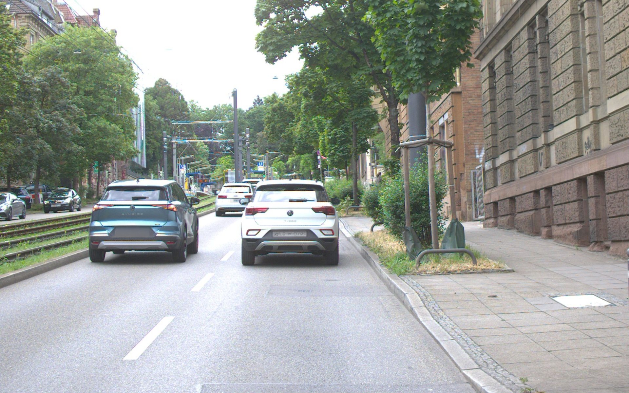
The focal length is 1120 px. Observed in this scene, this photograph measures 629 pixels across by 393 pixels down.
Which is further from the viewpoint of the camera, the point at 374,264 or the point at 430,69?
the point at 374,264

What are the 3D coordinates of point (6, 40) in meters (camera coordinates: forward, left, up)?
(46.40, 12.64, 6.25)

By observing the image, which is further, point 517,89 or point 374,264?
point 517,89

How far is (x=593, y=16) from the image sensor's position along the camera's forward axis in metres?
20.3

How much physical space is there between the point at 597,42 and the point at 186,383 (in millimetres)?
12893

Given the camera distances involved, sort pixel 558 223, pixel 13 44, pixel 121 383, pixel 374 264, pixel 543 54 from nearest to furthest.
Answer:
pixel 121 383, pixel 374 264, pixel 558 223, pixel 543 54, pixel 13 44

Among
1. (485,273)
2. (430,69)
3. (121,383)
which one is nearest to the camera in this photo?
(121,383)

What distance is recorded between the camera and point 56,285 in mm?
16288

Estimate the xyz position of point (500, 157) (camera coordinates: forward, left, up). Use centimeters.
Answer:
(2961, -496, 92)

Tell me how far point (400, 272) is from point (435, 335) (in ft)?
18.0

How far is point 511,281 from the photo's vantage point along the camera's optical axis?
14989 mm

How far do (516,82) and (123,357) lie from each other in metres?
18.8

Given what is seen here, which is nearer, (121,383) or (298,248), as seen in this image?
(121,383)

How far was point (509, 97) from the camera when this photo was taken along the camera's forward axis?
28.0 meters

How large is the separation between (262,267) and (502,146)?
11433mm

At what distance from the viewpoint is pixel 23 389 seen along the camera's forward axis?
822cm

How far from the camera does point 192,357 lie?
988 centimetres

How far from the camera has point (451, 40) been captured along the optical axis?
18.6m

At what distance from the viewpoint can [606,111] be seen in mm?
19115

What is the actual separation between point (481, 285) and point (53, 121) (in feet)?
191

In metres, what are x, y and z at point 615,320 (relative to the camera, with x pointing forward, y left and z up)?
(11.28, -3.04, -1.28)

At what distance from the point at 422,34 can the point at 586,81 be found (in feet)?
14.9

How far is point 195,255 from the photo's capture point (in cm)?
2281
